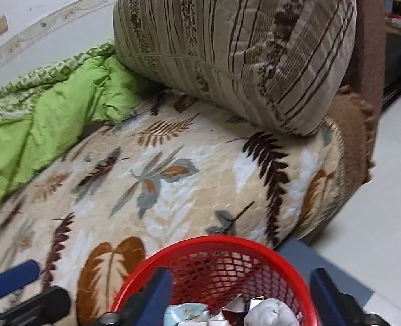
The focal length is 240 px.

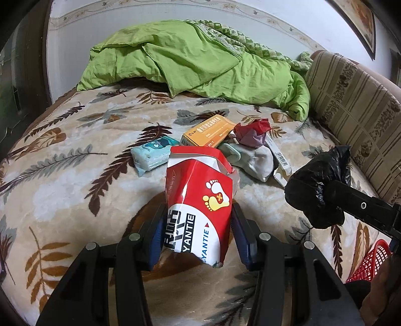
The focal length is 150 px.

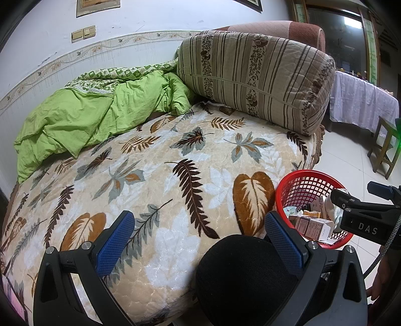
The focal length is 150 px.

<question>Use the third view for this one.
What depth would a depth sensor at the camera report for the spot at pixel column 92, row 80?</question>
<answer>616mm</answer>
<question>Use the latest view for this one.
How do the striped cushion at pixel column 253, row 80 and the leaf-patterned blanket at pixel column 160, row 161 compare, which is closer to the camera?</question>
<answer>The leaf-patterned blanket</answer>
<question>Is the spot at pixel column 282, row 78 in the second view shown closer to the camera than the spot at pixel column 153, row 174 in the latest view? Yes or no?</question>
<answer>No</answer>
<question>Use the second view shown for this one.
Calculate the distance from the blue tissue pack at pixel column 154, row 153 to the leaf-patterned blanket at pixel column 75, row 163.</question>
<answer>148mm</answer>
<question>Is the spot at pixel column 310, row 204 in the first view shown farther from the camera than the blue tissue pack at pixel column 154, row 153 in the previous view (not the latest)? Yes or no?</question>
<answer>Yes</answer>
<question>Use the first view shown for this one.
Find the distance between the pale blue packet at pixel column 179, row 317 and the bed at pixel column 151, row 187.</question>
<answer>201mm</answer>
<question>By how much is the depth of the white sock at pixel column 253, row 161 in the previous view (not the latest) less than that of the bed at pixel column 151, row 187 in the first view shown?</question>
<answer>132mm</answer>
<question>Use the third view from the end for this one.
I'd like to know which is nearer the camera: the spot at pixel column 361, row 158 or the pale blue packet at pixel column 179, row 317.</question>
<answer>The pale blue packet at pixel column 179, row 317</answer>
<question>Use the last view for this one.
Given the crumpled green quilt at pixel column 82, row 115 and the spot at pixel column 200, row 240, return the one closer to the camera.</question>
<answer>The spot at pixel column 200, row 240</answer>
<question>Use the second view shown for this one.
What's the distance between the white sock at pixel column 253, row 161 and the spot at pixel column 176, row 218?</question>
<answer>191mm</answer>
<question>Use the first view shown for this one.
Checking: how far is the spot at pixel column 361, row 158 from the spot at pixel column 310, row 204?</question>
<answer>184mm</answer>
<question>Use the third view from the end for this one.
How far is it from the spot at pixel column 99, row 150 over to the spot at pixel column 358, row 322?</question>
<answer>648mm</answer>
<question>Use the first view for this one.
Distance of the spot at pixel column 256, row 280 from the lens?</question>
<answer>248mm</answer>
